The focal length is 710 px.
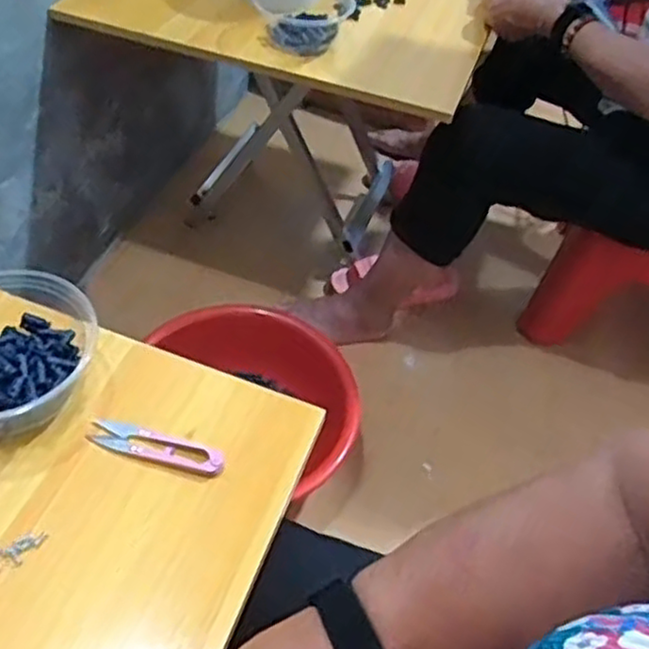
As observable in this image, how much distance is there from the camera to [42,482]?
1.629 feet

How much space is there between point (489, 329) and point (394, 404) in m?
0.252

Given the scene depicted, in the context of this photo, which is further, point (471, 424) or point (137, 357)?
point (471, 424)

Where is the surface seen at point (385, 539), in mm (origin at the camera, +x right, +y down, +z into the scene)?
(89, 317, 1096)

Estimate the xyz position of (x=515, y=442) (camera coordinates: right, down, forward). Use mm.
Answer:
(313, 191, 1211)

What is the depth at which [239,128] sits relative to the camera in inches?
64.70

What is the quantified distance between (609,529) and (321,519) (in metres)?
0.803

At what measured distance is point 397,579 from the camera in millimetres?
352

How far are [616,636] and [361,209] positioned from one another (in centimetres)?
124.6

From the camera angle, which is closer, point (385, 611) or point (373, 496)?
point (385, 611)

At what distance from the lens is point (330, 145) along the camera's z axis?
153.4 cm

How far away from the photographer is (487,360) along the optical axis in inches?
50.65

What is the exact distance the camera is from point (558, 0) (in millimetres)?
925

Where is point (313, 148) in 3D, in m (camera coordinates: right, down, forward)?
(-0.026, -0.395, 1.559)

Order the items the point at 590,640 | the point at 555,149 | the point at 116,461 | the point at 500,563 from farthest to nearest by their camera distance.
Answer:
the point at 555,149 → the point at 116,461 → the point at 500,563 → the point at 590,640

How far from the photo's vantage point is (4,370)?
518 mm

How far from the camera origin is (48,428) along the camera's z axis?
1.716 ft

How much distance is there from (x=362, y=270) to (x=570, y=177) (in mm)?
437

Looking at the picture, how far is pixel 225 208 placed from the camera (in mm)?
1514

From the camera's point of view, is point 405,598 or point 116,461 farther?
point 116,461

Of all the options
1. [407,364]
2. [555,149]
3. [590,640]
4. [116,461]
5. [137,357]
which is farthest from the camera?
[407,364]

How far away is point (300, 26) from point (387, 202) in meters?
0.640

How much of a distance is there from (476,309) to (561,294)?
15.2 centimetres
